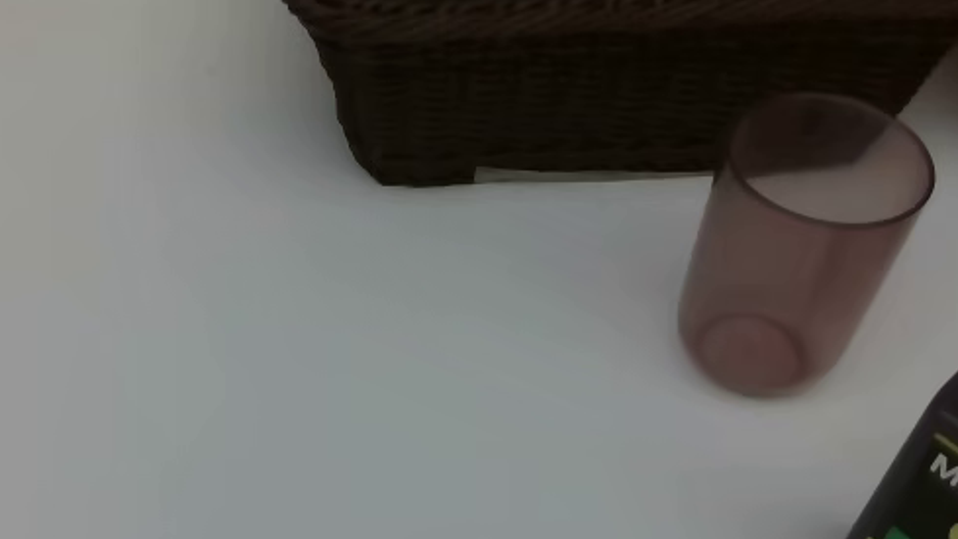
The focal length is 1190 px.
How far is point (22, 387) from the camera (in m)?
0.485
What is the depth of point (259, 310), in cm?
51.3
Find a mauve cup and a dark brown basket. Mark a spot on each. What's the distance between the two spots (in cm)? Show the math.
Mauve cup: pixel (823, 183), depth ≈ 43.9 cm
Dark brown basket: pixel (465, 63), depth ≈ 49.8 cm
Difference across the image ≈ 13.9 cm
Depth difference = 49.8 - 43.9 = 5.9 cm
Straight-line distance = √(difference across the image² + depth difference²) = √(13.9² + 5.9²) = 15.1 cm
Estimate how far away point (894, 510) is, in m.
0.373
